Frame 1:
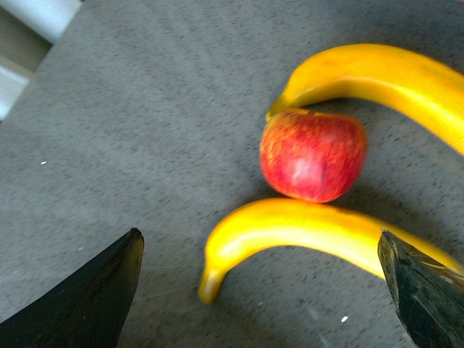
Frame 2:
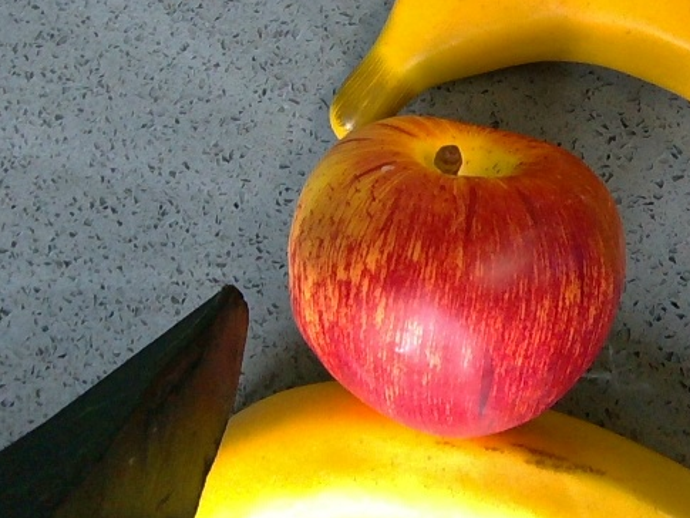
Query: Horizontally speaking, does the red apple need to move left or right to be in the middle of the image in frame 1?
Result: left
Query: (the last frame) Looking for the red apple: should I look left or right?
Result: right
